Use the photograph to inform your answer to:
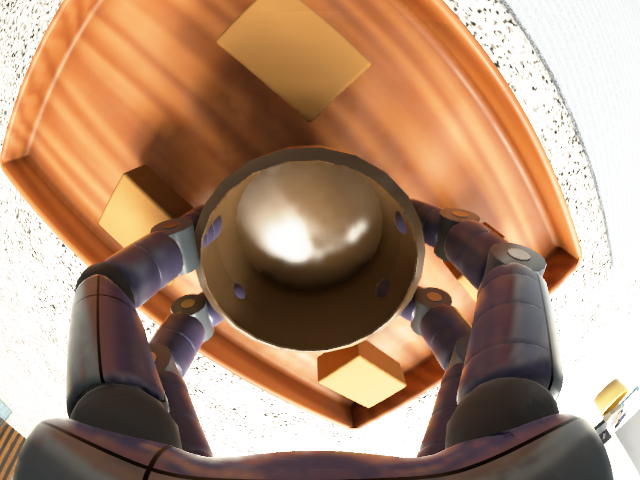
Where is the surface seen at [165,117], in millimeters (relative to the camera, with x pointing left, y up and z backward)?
(105, 83, -167)

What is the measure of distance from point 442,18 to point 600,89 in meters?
0.19

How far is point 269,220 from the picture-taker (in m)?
0.16

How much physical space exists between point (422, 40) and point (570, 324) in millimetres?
392

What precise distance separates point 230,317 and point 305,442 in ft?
1.10

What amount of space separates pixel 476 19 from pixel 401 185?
143 mm

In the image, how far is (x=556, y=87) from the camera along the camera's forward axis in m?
0.16

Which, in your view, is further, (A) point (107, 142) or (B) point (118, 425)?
(A) point (107, 142)

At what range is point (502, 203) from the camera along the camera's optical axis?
201 mm

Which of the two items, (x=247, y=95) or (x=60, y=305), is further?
(x=60, y=305)

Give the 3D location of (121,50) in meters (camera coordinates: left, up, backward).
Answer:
(0.141, 0.135, -0.142)

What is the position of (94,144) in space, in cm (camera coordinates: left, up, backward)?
(17.4, 7.4, -16.9)

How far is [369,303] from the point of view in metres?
0.16

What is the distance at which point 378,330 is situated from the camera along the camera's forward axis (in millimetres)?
140

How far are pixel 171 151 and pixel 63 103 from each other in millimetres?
118

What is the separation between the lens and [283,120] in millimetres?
173

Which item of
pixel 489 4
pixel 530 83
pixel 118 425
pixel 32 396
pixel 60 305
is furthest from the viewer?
pixel 32 396

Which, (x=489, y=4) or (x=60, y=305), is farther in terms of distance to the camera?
(x=60, y=305)

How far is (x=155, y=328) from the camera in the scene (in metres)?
0.25

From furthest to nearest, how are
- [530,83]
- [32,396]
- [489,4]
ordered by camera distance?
[32,396] → [530,83] → [489,4]

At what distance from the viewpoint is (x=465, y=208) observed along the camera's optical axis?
20.2cm

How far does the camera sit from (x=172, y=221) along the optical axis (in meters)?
0.12

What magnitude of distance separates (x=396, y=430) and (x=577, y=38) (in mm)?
510
